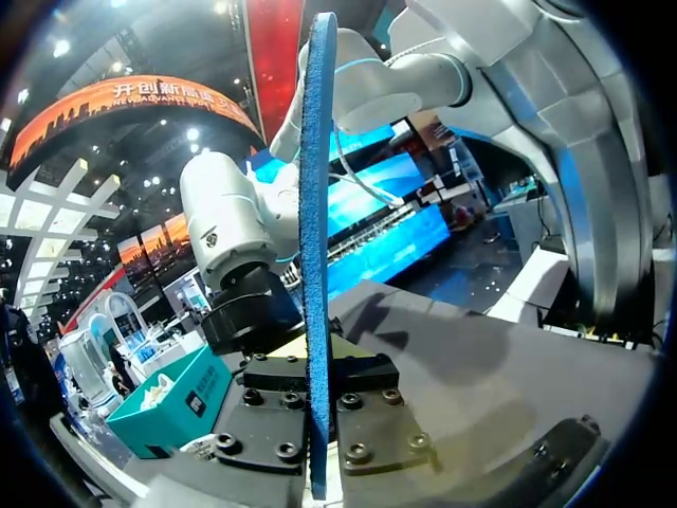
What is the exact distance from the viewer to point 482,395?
185 mm

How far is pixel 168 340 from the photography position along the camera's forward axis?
3577mm

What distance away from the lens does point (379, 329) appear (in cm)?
50.3

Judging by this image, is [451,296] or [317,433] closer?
[317,433]

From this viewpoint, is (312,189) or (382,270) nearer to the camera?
(312,189)

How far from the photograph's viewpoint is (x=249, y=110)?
3959mm

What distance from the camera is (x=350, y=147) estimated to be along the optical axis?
2.350 metres

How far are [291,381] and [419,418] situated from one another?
0.250 meters

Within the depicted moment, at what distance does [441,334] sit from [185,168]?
19.70 inches

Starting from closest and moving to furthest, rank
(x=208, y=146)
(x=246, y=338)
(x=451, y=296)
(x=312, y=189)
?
(x=312, y=189)
(x=246, y=338)
(x=451, y=296)
(x=208, y=146)

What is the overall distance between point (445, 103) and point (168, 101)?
3.946m

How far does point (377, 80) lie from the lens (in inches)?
9.79

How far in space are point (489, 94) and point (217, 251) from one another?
21.51 inches

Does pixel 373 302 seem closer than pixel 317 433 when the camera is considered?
No

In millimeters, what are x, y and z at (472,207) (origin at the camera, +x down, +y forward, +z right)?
(-760, 3154, 2352)

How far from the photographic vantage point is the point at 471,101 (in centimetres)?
31.8

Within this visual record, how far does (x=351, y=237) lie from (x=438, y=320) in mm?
2146

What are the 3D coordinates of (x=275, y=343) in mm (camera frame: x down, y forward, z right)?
(86, 198, -53)

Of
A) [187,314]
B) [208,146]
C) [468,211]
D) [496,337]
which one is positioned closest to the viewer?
[496,337]

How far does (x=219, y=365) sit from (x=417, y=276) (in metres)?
2.490

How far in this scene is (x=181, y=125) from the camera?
3.205m

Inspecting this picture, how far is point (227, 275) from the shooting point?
216 millimetres

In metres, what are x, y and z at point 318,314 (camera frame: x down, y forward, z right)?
(0.019, 0.069, -0.004)
